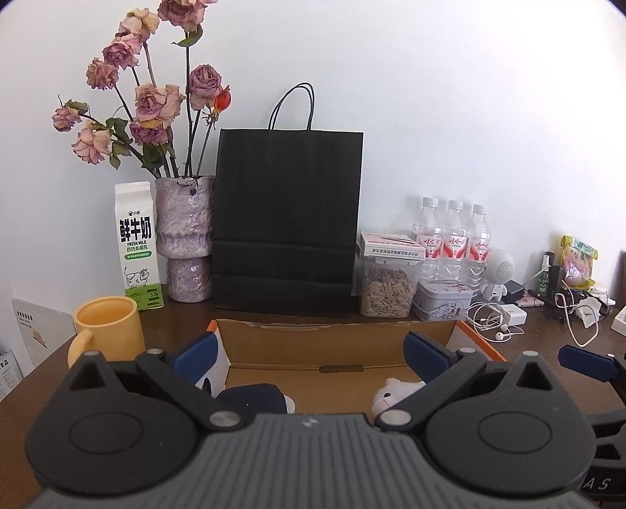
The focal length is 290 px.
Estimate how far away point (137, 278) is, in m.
0.46
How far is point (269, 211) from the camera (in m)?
0.49
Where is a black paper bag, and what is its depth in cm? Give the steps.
Location: (285, 211)
Edge pixels: (215, 193), (358, 202)
Apparent span = sqrt((358 - 215)^2 + (202 - 193)^2) = 143 px
Physical span: about 24.7 cm
Distance = focal length * physical span / apparent span = 290 * 24.7 / 143 = 50.1 cm
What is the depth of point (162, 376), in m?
0.07
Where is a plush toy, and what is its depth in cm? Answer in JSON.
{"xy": [394, 391], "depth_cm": 25.2}
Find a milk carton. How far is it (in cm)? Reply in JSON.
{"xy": [133, 198], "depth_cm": 43.6}
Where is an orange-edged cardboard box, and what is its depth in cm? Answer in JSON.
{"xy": [329, 368], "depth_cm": 36.3}
